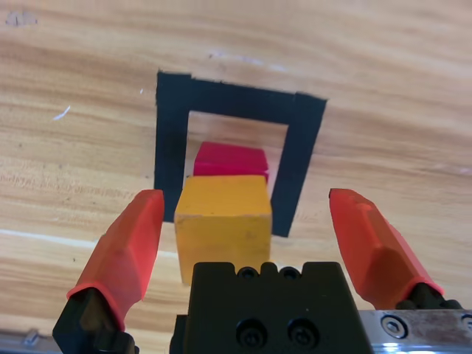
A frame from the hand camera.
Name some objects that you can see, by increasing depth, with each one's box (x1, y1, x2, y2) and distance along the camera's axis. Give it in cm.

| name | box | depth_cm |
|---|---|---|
| yellow cube | [174, 176, 272, 285] | 11.9 |
| red cube | [193, 142, 268, 181] | 16.4 |

